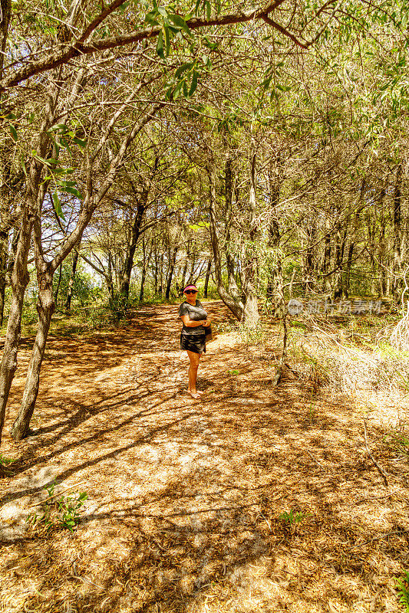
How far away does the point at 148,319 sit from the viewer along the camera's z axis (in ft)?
44.3

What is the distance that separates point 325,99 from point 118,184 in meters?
7.05

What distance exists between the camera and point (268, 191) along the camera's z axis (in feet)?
28.8

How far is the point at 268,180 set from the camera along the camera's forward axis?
787 centimetres

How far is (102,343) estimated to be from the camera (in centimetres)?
920

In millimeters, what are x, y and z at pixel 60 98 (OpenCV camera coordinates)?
(-1793, -2589, 3744)

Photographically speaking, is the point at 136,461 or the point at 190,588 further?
the point at 136,461

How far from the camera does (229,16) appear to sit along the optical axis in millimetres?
2305

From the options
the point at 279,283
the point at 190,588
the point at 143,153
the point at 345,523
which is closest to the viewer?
the point at 190,588

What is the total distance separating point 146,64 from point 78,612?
652cm

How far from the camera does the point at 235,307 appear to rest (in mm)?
8719

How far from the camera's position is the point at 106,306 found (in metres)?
11.7

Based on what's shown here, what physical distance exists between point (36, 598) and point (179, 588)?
0.99 meters

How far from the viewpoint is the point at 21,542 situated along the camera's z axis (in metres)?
2.51

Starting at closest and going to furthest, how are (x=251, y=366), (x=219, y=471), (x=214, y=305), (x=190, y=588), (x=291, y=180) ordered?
1. (x=190, y=588)
2. (x=219, y=471)
3. (x=251, y=366)
4. (x=291, y=180)
5. (x=214, y=305)

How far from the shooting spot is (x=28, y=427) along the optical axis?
4062 mm

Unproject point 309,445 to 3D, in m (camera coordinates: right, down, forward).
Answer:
(1.30, 1.72, 3.72)

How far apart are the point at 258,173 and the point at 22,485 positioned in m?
8.36

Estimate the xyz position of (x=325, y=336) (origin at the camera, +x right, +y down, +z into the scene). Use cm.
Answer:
(223, 54, 553)

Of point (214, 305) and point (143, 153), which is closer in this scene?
point (143, 153)

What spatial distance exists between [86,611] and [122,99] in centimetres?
641

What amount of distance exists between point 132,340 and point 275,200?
6.37 m

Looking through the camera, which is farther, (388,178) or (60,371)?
(388,178)
